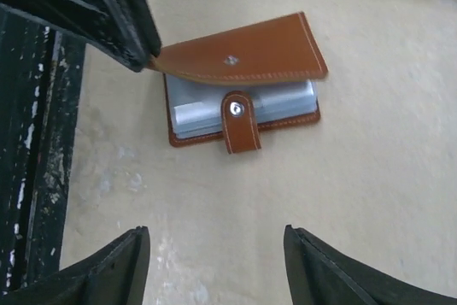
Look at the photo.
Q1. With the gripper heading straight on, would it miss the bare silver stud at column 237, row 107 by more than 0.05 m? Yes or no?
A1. No

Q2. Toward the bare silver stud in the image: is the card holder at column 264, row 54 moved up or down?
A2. down

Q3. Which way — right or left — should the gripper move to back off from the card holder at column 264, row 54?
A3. left

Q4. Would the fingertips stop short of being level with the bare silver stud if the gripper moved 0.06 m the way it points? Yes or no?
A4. Yes

